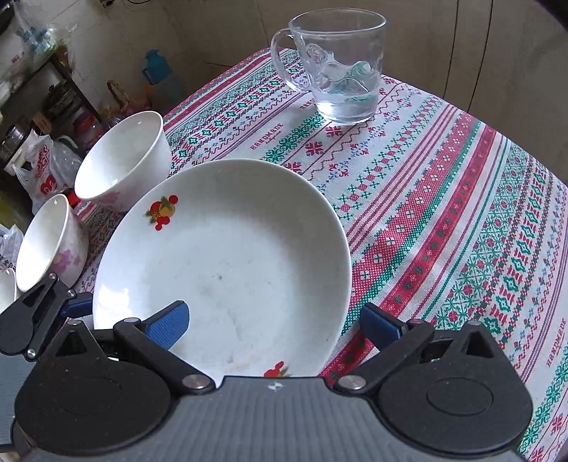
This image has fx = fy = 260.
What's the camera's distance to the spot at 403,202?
17.9 centimeters
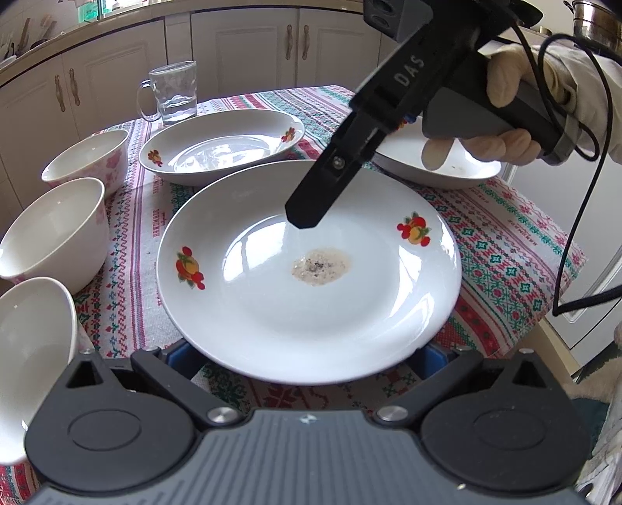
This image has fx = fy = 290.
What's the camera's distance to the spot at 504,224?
23.7 centimeters
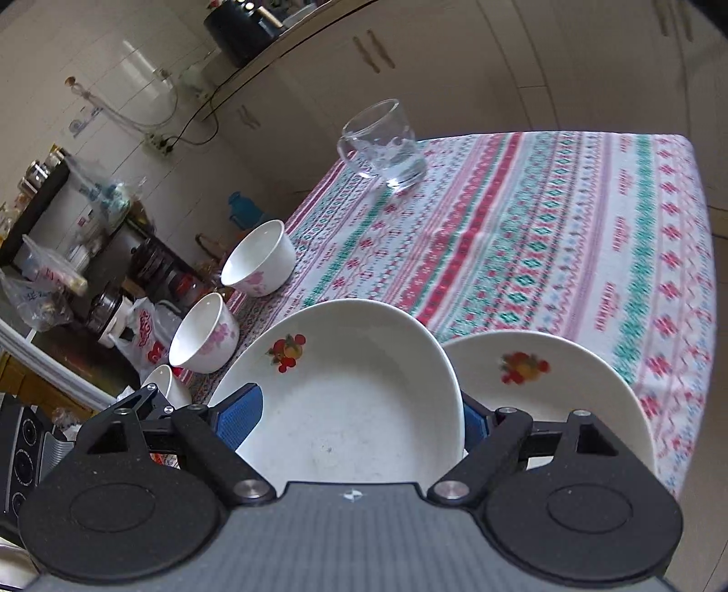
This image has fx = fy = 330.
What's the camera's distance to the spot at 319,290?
38.5 centimeters
